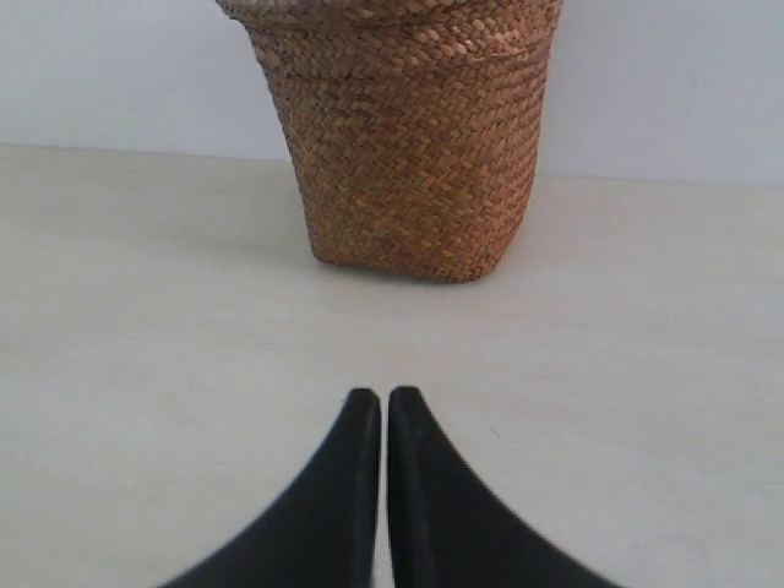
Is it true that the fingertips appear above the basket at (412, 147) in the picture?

No.

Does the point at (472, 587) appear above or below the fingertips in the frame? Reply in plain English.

In the frame, the point at (472, 587) is below the fingertips.

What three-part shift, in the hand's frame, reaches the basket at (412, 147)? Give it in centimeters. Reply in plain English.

1.9 cm right, 0.7 cm up and 30.7 cm forward.

